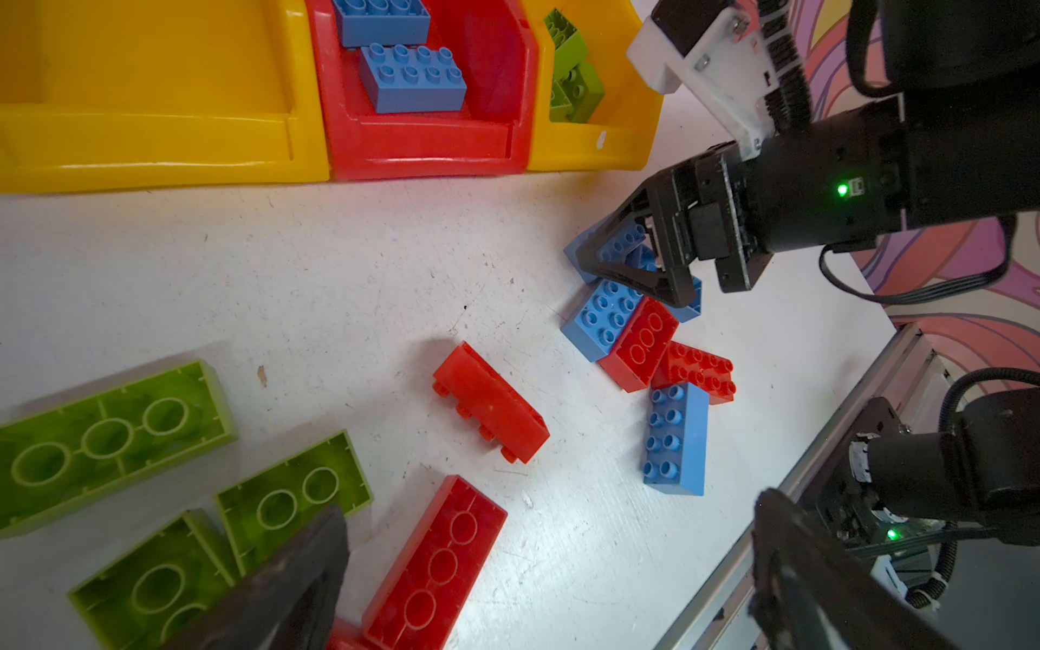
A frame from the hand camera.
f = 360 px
Input: To correct an aim that landed on the green brick seen at (268, 506) when the red lego seen at (489, 400) was the target, which way in the image should it move, right or left?
Output: right
Input: Pulling the green brick seen at (268, 506) to centre it in the picture: is the leading edge its right or left side?
Output: right
